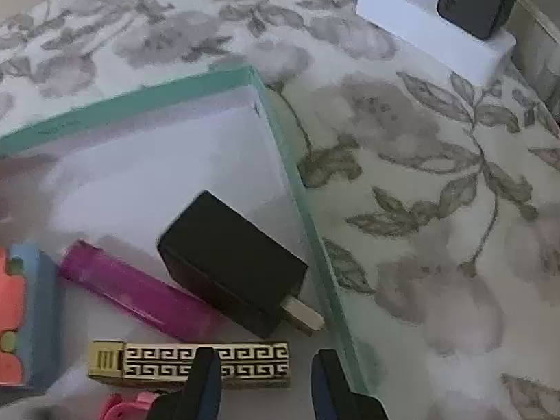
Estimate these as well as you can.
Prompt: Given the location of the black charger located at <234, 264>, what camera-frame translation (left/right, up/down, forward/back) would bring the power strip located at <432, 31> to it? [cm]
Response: left by 12.7 / down by 15.5 / back by 9.3

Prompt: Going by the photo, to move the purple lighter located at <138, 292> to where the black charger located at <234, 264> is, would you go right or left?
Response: right

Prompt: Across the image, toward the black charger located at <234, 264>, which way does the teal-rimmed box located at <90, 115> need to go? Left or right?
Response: right

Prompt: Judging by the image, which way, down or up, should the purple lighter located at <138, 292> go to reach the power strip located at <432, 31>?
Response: up

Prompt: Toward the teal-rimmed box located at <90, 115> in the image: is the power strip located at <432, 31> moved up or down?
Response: down

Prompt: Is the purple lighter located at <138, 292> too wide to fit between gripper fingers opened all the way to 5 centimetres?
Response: nope

